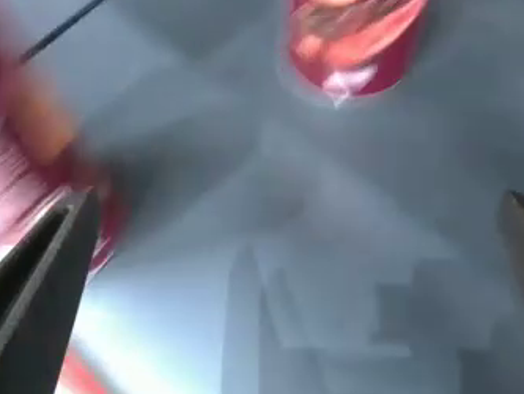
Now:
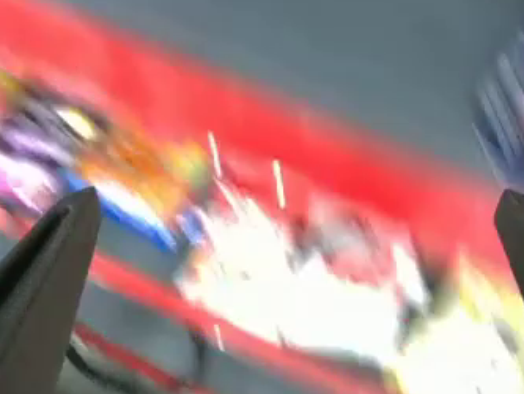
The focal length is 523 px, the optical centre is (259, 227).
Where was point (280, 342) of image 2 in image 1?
out of view
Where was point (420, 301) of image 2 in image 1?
out of view
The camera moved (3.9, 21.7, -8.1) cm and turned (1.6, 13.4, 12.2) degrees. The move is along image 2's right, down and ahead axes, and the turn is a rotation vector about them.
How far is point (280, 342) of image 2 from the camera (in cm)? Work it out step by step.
Match in image 1: out of view, so can't triangulate
Depth ≈ 63.2 cm
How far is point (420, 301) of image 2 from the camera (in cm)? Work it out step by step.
Match in image 1: out of view, so can't triangulate
Depth ≈ 64.1 cm
